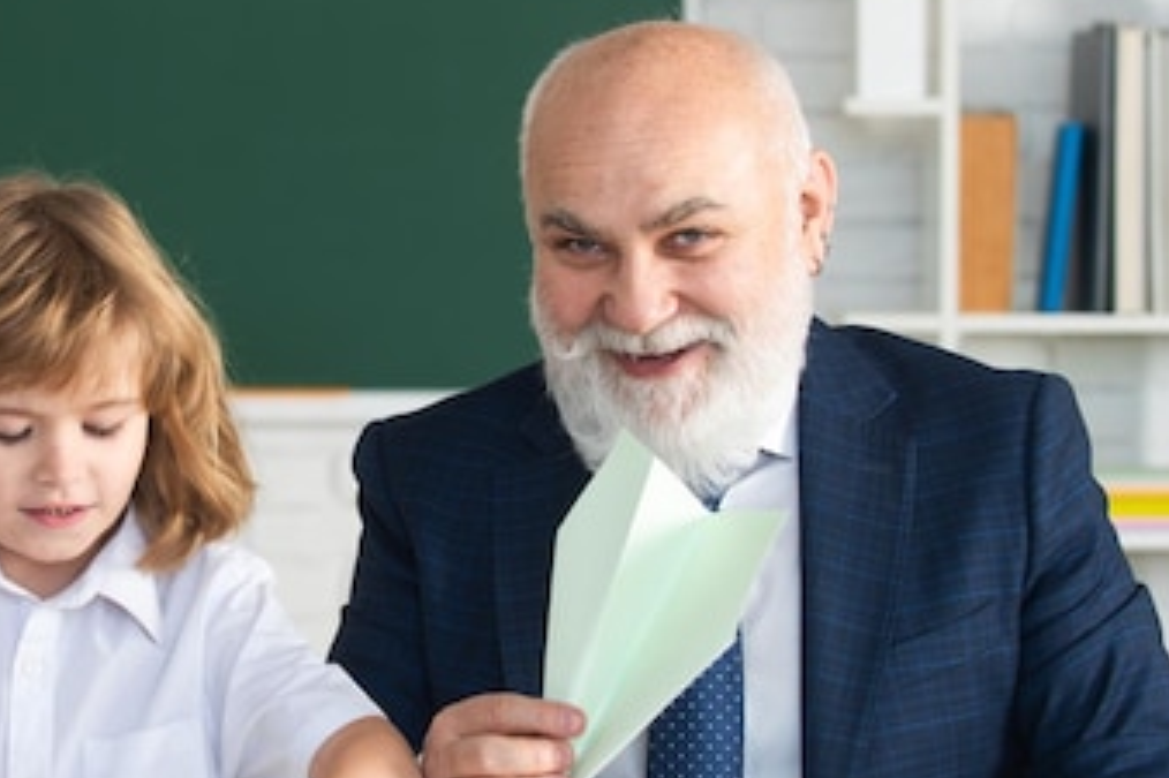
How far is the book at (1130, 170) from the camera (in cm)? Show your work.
Opposite edges: (1129, 25), (1127, 314)
Actual size ≈ 36.5 cm
Apparent size = √((1129 - 1127)² + (314 - 25)²) = 289 px
Focal length ≈ 2940 px
Distance from the camera = focal length · actual size / apparent size = 2940 · 36.5 / 289 = 371.3 cm
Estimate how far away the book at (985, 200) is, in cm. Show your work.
Opposite edges: (990, 111), (987, 313)
Actual size ≈ 25.8 cm
Apparent size = √((990 - 987)² + (313 - 111)²) = 202 px
Distance from the camera = focal length · actual size / apparent size = 2940 · 25.8 / 202 = 375.5 cm
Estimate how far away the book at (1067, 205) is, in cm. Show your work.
Opposite edges: (1077, 119), (1051, 313)
Actual size ≈ 24.9 cm
Apparent size = √((1077 - 1051)² + (313 - 119)²) = 196 px
Distance from the camera = focal length · actual size / apparent size = 2940 · 24.9 / 196 = 373.5 cm
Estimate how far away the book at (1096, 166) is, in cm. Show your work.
Opposite edges: (1092, 23), (1089, 310)
Actual size ≈ 36.8 cm
Apparent size = √((1092 - 1089)² + (310 - 23)²) = 287 px
Distance from the camera = focal length · actual size / apparent size = 2940 · 36.8 / 287 = 377.0 cm
